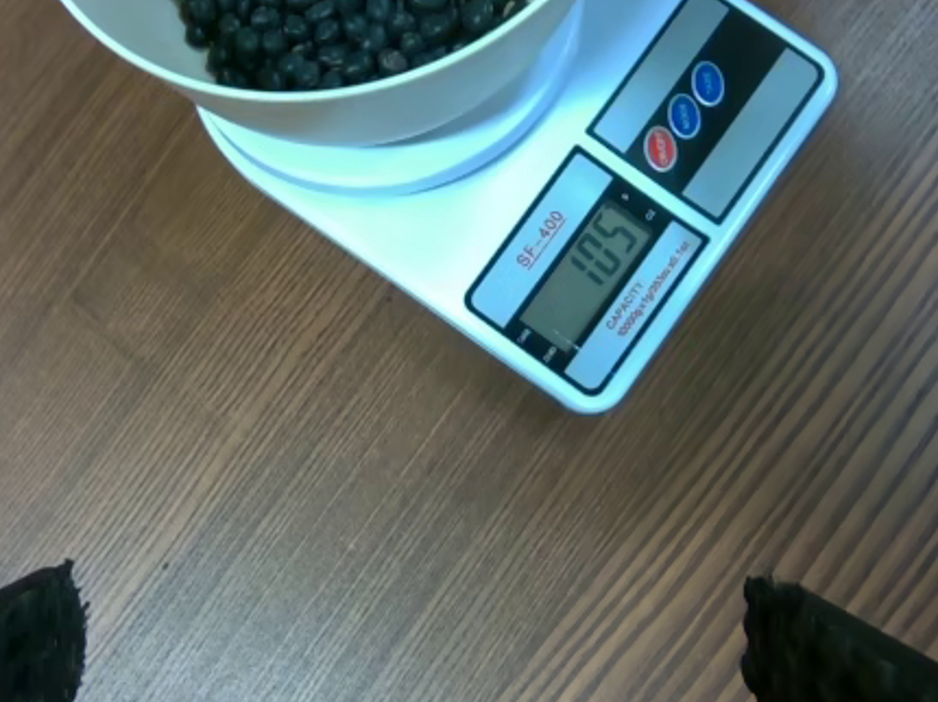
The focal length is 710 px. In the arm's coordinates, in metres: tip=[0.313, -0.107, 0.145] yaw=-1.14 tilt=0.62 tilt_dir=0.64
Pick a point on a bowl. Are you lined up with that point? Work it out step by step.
Bowl: at (395, 112)
Going straight down, the gripper lands at: (491, 525)
Offset right in the picture ≈ -0.019 m
Offset up in the picture ≈ 0.110 m
Picture right, in the arm's axes = (cos(yaw), sin(yaw)) = (cos(-1.14), sin(-1.14)) = (0.418, -0.909)
Picture up, in the arm's axes = (-sin(yaw), cos(yaw)) = (0.909, 0.418)
Move = offset right * picture right + offset up * picture up = -0.019 * (0.418, -0.909) + 0.110 * (0.909, 0.418) = (0.092, 0.063) m
Target = tip + move = (0.313, -0.107) + (0.092, 0.063) = (0.405, -0.044) m
Length of the move = sqrt(0.092^2 + 0.063^2) = 0.112 m
Lined up (within 0.02 m)? 0.112 >= 0.02, so no
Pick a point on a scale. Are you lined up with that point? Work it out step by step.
Scale: at (550, 216)
Going straight down, the gripper lands at: (491, 525)
Offset right in the picture ≈ 0.022 m
Offset up in the picture ≈ 0.105 m
Picture right, in the arm's axes = (cos(yaw), sin(yaw)) = (cos(-1.14), sin(-1.14)) = (0.418, -0.909)
Picture up, in the arm's axes = (-sin(yaw), cos(yaw)) = (0.909, 0.418)
Move = offset right * picture right + offset up * picture up = 0.022 * (0.418, -0.909) + 0.105 * (0.909, 0.418) = (0.105, 0.024) m
Target = tip + move = (0.313, -0.107) + (0.105, 0.024) = (0.418, -0.083) m
Length of the move = sqrt(0.105^2 + 0.024^2) = 0.108 m
Lined up (within 0.02 m)? 0.108 >= 0.02, so no
